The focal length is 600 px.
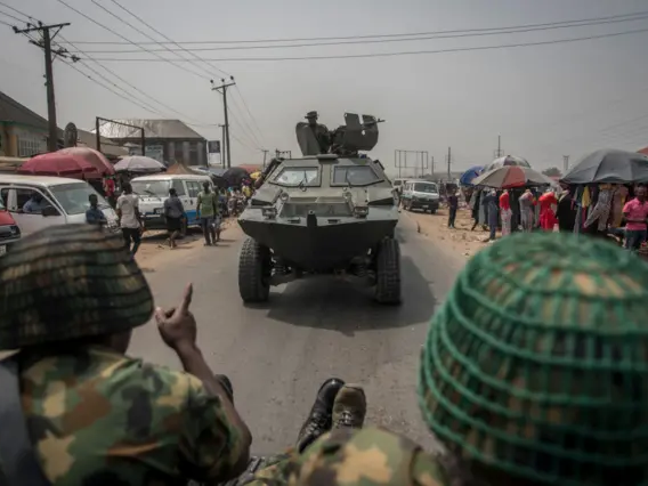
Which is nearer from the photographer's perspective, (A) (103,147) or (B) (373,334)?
(B) (373,334)

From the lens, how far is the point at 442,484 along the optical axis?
3.27ft

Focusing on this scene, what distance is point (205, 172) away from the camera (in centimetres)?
3024

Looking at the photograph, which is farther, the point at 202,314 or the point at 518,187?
the point at 518,187

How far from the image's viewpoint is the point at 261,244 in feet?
22.2

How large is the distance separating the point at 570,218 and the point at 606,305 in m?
10.7

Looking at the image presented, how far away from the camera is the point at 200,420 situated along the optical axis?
135cm

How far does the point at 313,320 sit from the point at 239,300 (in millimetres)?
1309

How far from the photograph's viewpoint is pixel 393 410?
3.98 m

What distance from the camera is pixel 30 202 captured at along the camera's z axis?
409 inches

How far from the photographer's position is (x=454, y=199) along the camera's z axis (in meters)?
18.2

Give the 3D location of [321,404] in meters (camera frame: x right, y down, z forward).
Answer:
(-0.01, 0.70, 2.62)

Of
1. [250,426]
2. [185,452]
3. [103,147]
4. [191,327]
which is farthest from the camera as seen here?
[103,147]

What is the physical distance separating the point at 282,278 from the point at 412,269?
312cm

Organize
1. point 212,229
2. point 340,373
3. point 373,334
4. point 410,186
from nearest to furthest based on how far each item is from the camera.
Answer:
point 340,373 < point 373,334 < point 212,229 < point 410,186

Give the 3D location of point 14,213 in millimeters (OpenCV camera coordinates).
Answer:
(-5275, -496, 10342)

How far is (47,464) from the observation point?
4.01 ft

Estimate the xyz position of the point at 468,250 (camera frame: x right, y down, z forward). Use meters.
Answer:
(3.04, 0.16, 12.57)

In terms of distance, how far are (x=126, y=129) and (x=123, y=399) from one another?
201 feet

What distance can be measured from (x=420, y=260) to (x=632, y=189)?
374cm

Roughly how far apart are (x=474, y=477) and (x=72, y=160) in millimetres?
15268

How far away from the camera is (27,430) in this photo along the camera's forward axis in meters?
1.24

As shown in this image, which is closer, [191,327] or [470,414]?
[470,414]
